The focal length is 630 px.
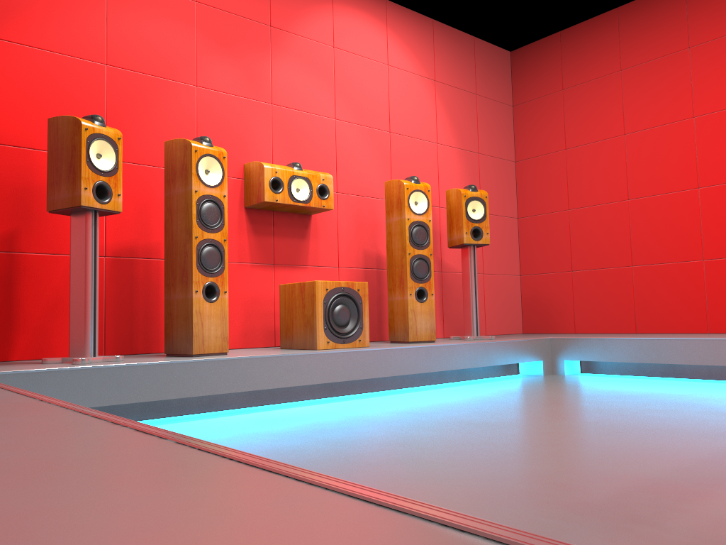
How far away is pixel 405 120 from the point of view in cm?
467

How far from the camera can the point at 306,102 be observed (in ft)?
13.4

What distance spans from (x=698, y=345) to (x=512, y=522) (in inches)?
112

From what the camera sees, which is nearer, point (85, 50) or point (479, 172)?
point (85, 50)

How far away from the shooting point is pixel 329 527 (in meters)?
0.44

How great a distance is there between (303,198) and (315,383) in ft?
4.00

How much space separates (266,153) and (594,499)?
2988mm

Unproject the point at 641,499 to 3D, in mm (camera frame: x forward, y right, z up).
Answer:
(1346, 596, -485)

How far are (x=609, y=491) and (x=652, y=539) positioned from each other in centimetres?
31

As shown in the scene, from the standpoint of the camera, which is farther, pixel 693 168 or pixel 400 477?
pixel 693 168

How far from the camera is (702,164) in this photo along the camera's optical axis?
4.33 m

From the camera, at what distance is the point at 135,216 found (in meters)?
3.30

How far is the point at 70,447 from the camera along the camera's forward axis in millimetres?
768

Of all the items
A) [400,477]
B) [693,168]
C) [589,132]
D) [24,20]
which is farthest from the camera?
[589,132]

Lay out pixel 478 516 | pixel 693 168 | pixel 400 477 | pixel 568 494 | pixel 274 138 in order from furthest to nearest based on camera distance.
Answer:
1. pixel 693 168
2. pixel 274 138
3. pixel 400 477
4. pixel 568 494
5. pixel 478 516

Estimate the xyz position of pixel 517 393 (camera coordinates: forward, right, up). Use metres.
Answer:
(3.26, 0.80, -0.63)

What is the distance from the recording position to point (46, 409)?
113cm

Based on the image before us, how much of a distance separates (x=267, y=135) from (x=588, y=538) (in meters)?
3.20

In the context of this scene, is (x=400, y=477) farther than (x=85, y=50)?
No

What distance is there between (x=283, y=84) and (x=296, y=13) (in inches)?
20.1

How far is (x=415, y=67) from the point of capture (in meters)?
4.78

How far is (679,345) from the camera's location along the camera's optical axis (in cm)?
364

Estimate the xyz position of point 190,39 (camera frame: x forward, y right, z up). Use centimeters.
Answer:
(358, -98, 133)
